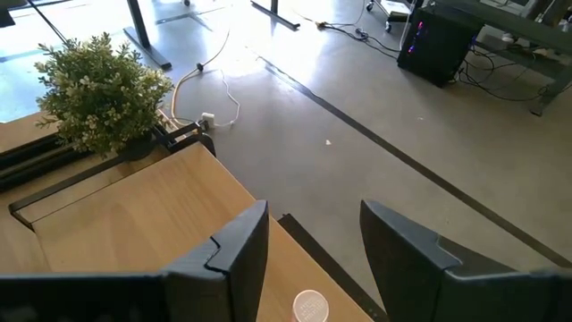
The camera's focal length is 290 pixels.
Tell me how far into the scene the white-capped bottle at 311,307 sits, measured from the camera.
0.210 m
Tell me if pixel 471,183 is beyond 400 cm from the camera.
No
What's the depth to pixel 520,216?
1.598 m
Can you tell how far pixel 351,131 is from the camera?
1.916 m
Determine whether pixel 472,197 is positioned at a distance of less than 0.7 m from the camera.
No
